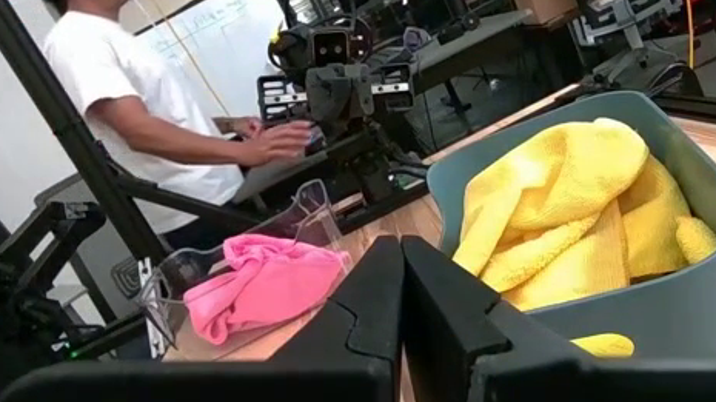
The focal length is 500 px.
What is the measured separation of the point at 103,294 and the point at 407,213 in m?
1.568

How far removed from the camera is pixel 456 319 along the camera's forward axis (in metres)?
0.070

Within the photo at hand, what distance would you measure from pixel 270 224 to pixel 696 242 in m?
0.564

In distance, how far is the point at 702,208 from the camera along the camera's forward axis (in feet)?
0.903

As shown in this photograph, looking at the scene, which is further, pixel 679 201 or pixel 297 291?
pixel 297 291

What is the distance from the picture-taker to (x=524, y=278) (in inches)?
12.54

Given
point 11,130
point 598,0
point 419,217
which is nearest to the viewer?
point 419,217

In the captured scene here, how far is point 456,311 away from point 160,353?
28.05 inches

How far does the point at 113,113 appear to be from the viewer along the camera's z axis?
3.253 feet

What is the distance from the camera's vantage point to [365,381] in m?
0.036

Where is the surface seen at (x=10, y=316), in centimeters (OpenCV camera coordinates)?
(-51.6, 17.1, 74.8)

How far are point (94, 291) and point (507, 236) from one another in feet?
6.079

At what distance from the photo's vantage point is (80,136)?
0.714 metres

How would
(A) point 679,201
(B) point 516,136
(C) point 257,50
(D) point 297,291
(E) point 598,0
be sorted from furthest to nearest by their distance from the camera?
(C) point 257,50
(E) point 598,0
(D) point 297,291
(B) point 516,136
(A) point 679,201

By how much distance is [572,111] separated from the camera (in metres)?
0.435

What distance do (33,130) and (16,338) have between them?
2526mm

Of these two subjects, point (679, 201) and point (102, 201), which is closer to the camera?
point (679, 201)

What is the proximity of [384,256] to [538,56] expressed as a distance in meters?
2.786

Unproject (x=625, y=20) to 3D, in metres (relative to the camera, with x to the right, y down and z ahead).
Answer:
(1.280, -0.861, 2.338)

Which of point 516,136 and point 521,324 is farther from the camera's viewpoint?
point 516,136

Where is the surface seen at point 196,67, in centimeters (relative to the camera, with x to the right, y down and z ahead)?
(-109.7, -91.0, 335.4)

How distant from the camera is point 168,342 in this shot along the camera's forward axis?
0.706 metres

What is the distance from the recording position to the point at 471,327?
68 mm
